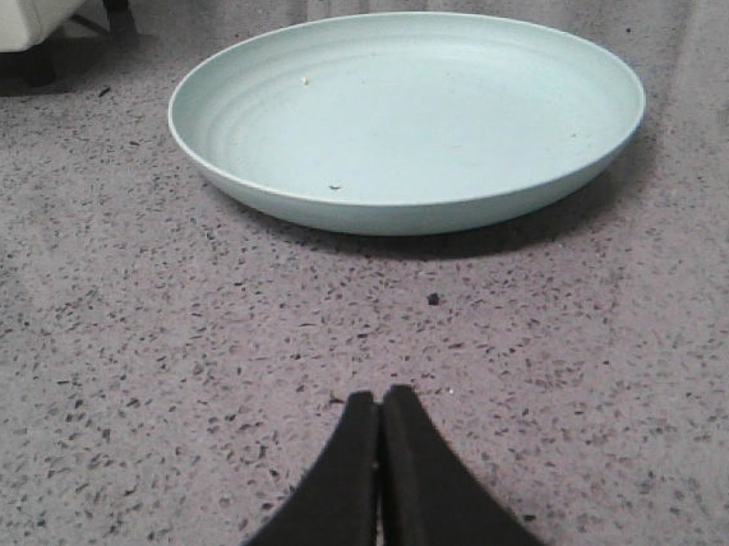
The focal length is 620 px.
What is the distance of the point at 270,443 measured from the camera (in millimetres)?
163

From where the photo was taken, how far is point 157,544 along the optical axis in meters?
0.144

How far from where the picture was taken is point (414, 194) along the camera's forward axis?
24.7 centimetres

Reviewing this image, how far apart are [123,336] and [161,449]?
0.048m

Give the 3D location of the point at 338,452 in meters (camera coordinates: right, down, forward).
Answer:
(-0.004, 0.026, 0.090)

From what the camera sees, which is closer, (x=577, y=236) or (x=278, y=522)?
(x=278, y=522)

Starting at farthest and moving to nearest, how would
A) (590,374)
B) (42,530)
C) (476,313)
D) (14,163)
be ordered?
1. (14,163)
2. (476,313)
3. (590,374)
4. (42,530)

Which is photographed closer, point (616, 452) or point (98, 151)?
point (616, 452)

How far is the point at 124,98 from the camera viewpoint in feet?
1.134

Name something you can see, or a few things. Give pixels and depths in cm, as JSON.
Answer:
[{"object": "pale green plate", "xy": [407, 115], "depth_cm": 30.1}]

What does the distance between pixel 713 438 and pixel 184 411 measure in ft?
0.450

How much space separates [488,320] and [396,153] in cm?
10.7

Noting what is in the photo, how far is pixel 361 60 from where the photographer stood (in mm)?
348

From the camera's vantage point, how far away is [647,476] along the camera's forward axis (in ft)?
0.488

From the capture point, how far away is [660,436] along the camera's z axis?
0.157 metres

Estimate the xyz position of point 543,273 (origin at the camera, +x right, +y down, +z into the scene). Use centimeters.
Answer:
(6.0, 0.0, 20.9)

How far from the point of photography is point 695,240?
21.9 centimetres

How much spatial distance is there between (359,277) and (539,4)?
0.332 m
